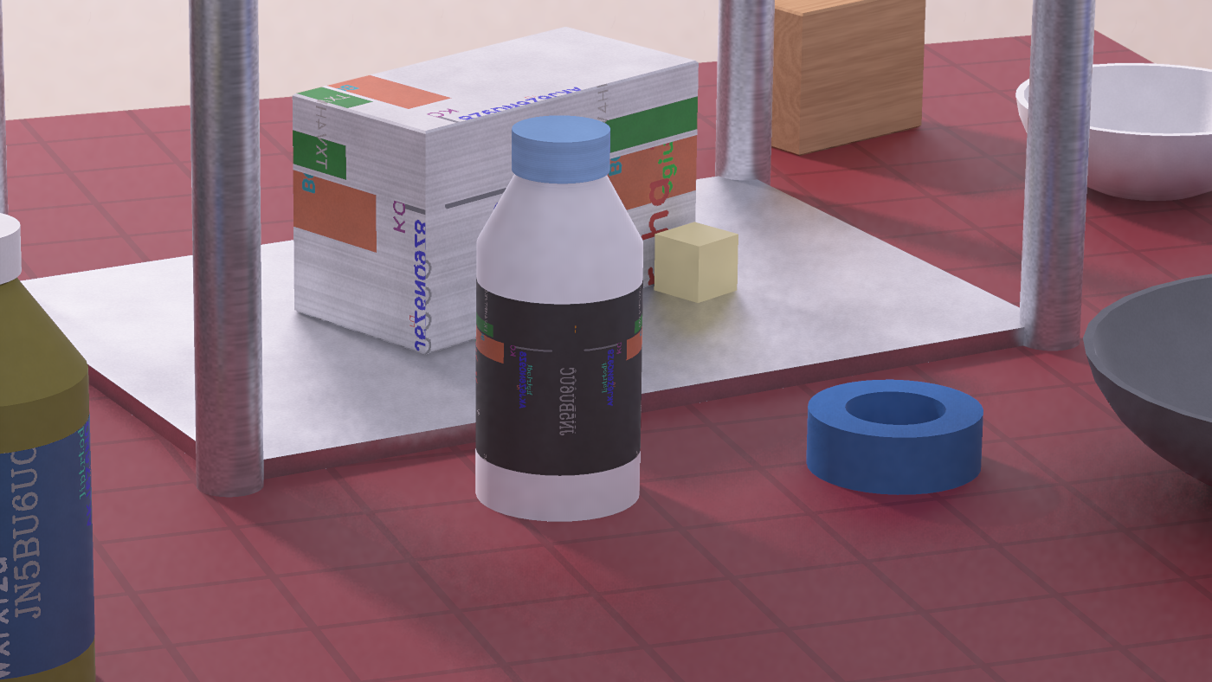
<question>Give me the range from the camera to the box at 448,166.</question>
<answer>1.56 metres</answer>
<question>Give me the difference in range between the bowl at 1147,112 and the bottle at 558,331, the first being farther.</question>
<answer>0.41 metres</answer>
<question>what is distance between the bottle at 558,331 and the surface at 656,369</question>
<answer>0.14 metres</answer>
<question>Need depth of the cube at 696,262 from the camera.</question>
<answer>1.63 metres</answer>
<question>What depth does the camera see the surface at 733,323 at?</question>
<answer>1.61 metres</answer>
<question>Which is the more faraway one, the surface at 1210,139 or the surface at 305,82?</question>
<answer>The surface at 305,82</answer>
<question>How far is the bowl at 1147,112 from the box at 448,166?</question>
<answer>0.38 metres</answer>
